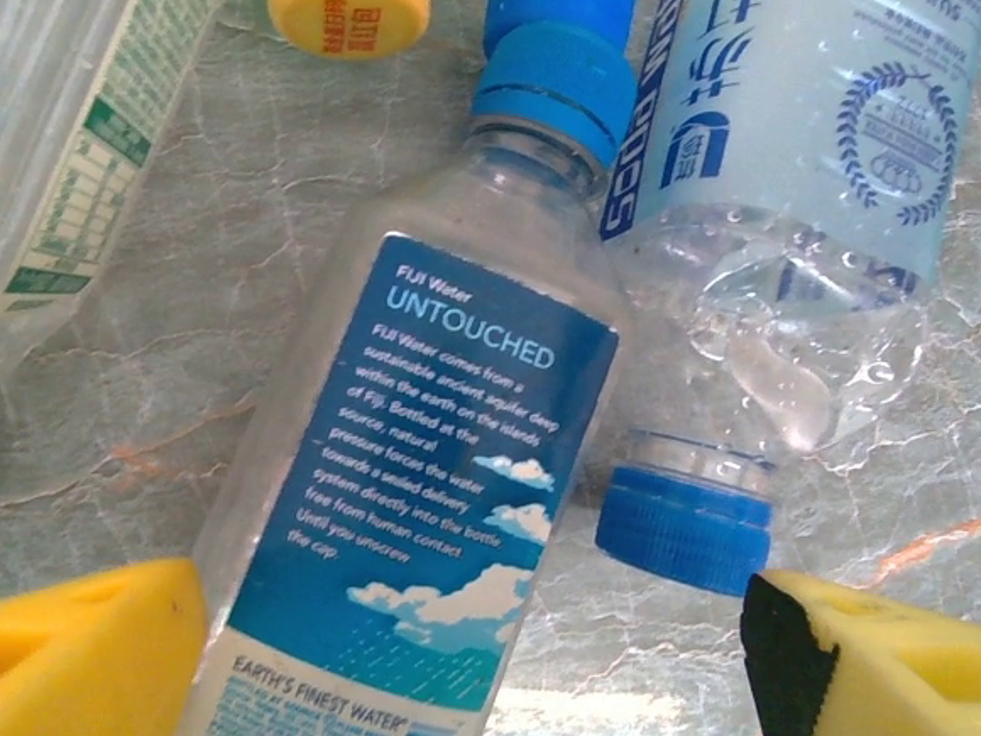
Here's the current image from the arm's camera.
How much further along its pointing direction must the tool tip go to reach the level of the blue-labelled bottle at (780, 190)?
43 millimeters

What vertical correction in the tool frame aligns the tool tip with the blue-labelled bottle at (780, 190)?
up: 50 millimeters

How much lateral travel brings the tool tip in line with the blue-labelled bottle at (780, 190)?
right: 52 millimeters

